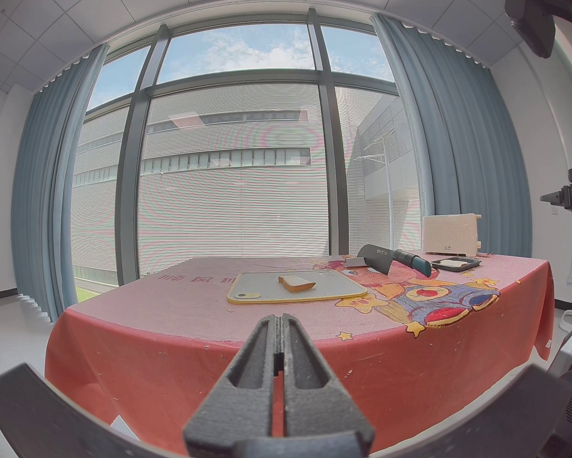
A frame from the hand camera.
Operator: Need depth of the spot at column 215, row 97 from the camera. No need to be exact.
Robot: 1124 millimeters
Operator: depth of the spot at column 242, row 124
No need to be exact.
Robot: 1139 millimeters
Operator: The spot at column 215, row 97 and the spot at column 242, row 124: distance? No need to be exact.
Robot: 336 millimeters
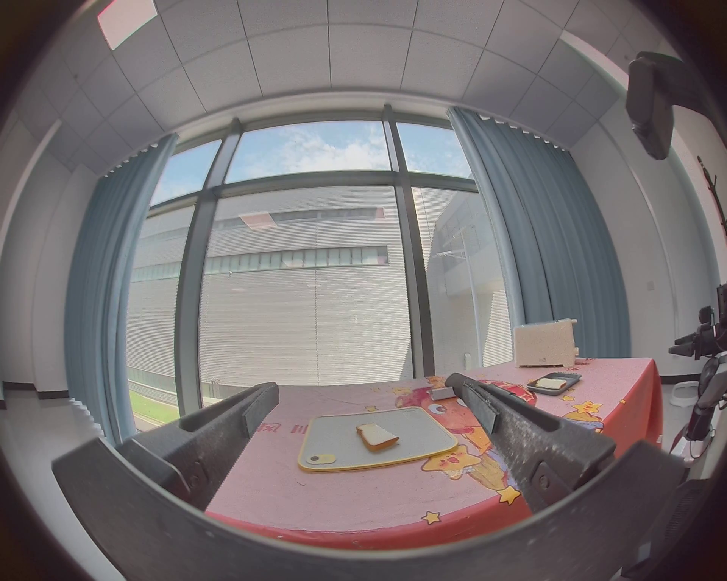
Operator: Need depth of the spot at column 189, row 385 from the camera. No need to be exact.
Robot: 917 millimeters
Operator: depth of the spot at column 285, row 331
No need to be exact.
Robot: 1097 millimeters
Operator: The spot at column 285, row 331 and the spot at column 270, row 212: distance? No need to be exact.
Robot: 811 millimeters
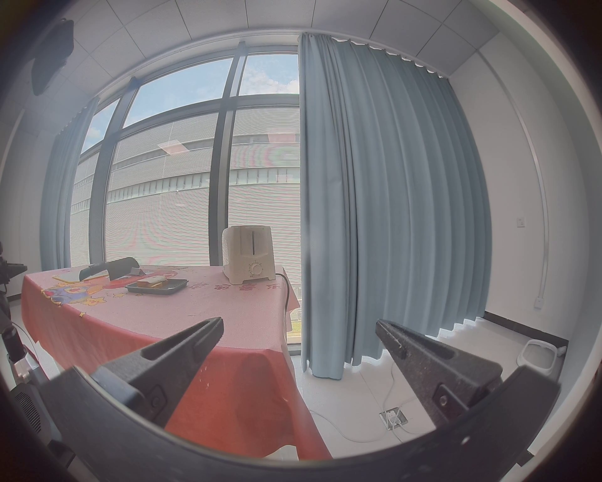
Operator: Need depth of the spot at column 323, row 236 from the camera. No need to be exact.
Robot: 847 millimeters
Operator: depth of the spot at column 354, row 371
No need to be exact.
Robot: 890 millimeters
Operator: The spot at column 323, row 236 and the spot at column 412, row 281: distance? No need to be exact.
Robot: 723 millimeters
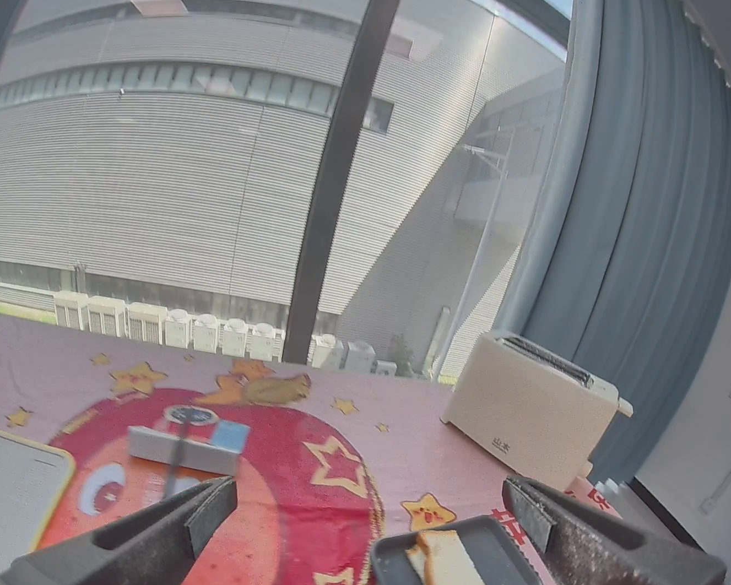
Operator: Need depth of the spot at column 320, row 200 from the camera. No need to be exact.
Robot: 688 millimeters
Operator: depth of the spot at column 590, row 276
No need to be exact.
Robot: 687 millimeters
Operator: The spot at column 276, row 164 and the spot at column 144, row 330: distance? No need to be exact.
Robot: 618 millimeters
